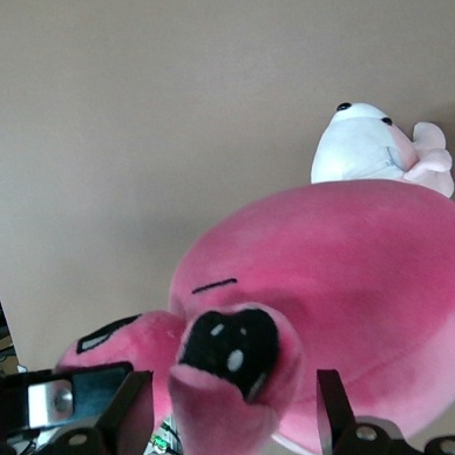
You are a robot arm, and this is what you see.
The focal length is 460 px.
Which way must you shift to be aligned with the toy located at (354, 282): left or right? right
Tell me the distance from the viewpoint to the toy. Give it in cm. Digits only. 19.2
